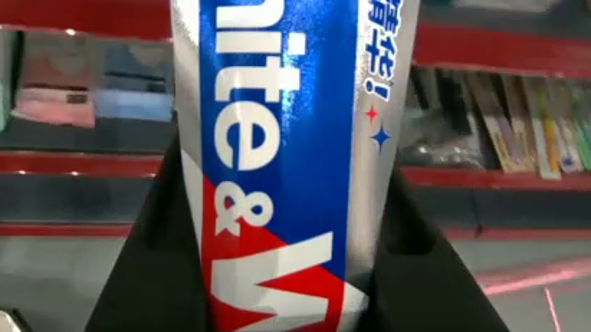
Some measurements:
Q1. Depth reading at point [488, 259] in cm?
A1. about 144 centimetres

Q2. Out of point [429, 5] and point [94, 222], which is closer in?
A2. point [429, 5]

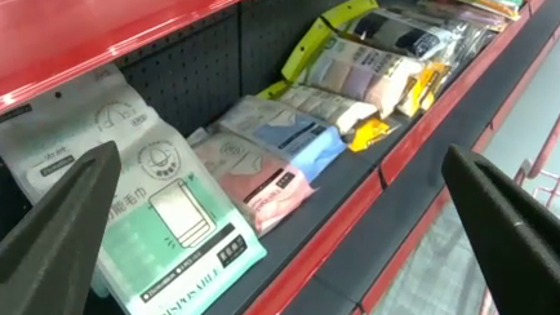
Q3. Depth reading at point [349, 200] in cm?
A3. about 65 centimetres

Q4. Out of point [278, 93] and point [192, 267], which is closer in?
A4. point [192, 267]

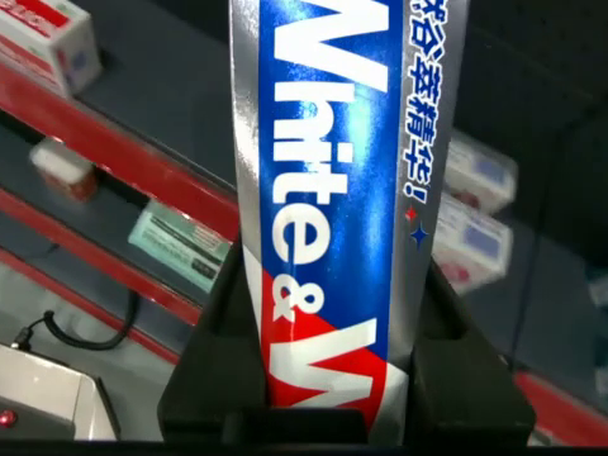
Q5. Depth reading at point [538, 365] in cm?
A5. about 34 centimetres

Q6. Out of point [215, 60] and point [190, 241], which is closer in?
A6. point [215, 60]

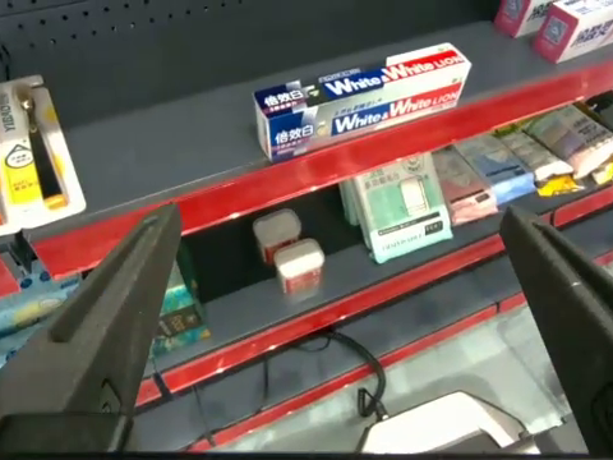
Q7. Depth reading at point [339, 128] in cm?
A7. about 41 centimetres

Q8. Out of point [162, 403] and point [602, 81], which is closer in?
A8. point [602, 81]

